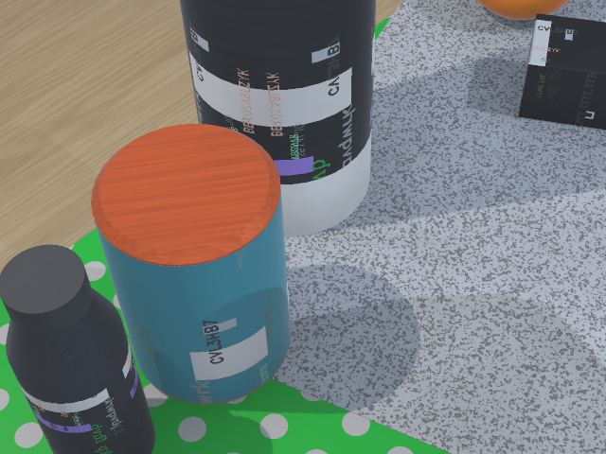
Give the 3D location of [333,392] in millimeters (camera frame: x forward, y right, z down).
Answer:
(440, 14, 75)

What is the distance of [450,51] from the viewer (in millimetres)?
589

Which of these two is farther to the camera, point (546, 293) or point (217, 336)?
point (546, 293)

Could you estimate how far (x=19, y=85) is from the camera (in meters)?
2.000

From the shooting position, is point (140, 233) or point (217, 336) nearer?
point (140, 233)

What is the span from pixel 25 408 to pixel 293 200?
15.9cm

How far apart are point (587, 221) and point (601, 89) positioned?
7.5 cm

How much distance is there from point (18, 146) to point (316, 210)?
4.965 feet

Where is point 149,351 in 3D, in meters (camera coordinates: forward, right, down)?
(0.413, -0.066, 0.053)

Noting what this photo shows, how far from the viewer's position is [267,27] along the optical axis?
15.60 inches

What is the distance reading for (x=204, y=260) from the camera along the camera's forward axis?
1.167ft

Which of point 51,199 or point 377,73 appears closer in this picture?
point 377,73

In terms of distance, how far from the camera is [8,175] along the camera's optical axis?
1836 millimetres

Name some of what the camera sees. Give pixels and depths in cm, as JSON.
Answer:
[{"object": "can", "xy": [197, 259], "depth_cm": 35.5}]

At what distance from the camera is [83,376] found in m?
0.351

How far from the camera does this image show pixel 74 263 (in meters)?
0.340

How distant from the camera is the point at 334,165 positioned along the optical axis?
1.537 feet

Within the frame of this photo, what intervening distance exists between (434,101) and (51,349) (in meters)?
0.297
